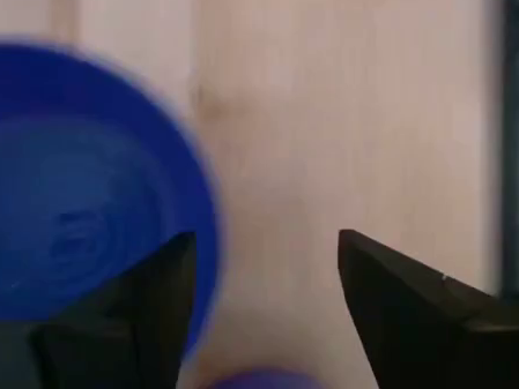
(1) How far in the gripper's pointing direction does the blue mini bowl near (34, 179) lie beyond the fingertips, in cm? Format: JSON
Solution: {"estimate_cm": 4.2}
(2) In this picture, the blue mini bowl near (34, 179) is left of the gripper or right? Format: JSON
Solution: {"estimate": "left"}
